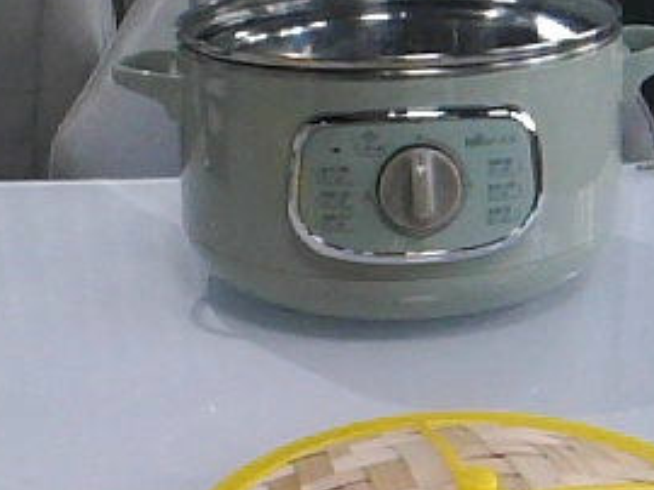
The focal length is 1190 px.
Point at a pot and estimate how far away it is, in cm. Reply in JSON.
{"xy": [398, 117], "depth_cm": 54.8}
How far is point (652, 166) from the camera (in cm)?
86.2
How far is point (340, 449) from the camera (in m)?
0.464
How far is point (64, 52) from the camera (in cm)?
139.1
